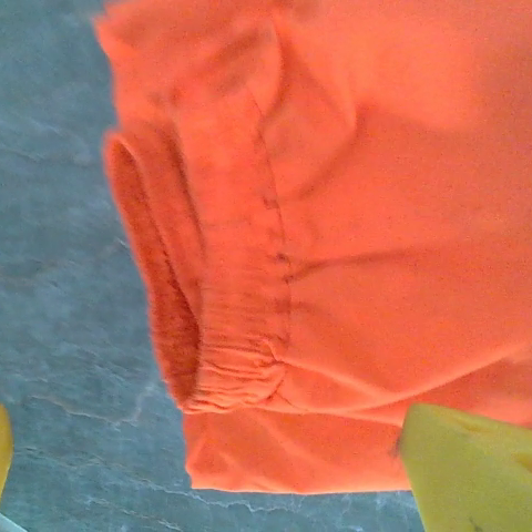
What left-right and up-down translation of the end effector aligns it with the orange shorts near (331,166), leaving depth alone, in cm? Use a full sentence.
To aim the arm at the orange shorts, jog it 5.9 cm right and 2.4 cm up.
Along the approach direction, how far must the gripper still advance to reach the orange shorts, in cm? Use a full sentence.
The gripper's remaining advance to be level with the orange shorts is 13.3 cm.
